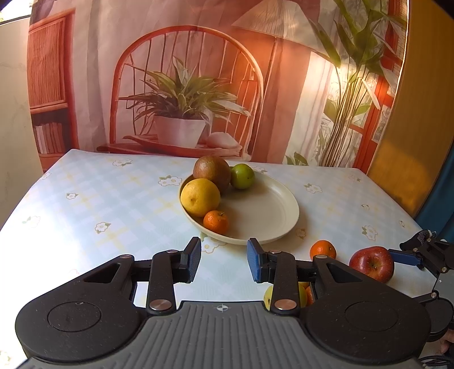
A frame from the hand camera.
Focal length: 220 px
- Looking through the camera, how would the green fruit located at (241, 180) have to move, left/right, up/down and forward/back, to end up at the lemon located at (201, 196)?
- left 5.9 centimeters, then down 2.4 centimeters, then back 8.0 centimeters
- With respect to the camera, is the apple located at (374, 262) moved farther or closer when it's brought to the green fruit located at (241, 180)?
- farther
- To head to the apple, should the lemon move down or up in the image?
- down
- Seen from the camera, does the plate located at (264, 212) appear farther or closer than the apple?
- farther
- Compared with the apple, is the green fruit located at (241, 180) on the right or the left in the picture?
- left
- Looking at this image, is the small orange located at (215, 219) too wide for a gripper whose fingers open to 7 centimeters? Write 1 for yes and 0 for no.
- 0
